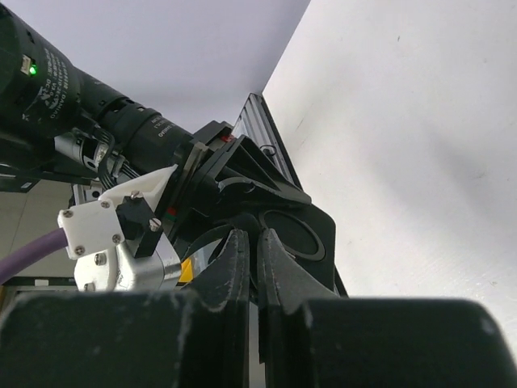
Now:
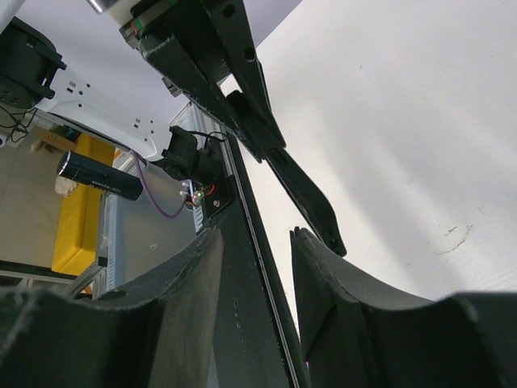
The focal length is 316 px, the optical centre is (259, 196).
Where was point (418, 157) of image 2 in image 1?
[487, 141]
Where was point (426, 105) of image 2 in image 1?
[489, 69]
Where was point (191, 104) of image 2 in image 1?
[241, 117]
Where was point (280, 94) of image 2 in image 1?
[318, 90]
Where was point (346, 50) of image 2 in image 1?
[379, 21]
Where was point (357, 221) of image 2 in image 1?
[422, 231]
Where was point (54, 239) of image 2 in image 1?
hidden
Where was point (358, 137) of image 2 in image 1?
[408, 126]
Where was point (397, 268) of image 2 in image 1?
[481, 289]
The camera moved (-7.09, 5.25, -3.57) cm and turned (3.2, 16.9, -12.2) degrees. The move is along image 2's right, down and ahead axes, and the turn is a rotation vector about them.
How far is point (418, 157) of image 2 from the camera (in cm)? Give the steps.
Same point in image 1: (487, 141)
Lens distortion: small
Without the rotation = (487, 141) rotated by (-3.2, -16.9, 12.2) degrees = (371, 199)
Parallax in x = 371 - 418 = -47 px
Pixels from centre = 371 - 259 = 112 px
Depth = (focal length * move right - pixels from centre * move ahead) / parallax = (316 * (-7.09) - 112 * (-3.57)) / (-47) = (-2240.44 - (-399.84)) / (-47) = -1840.6 / (-47) = 39.2 cm
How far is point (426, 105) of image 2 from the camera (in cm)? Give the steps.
Same point in image 1: (489, 69)
Lens distortion: small
Without the rotation = (489, 69) rotated by (-3.2, -16.9, 12.2) degrees = (382, 140)
Parallax in x = 382 - 426 = -44 px
Pixels from centre = 382 - 259 = 123 px
Depth = (focal length * move right - pixels from centre * move ahead) / parallax = (316 * (-7.09) - 123 * (-3.57)) / (-44) = (-2240.44 - (-439.11)) / (-44) = -1801.33 / (-44) = 40.9 cm
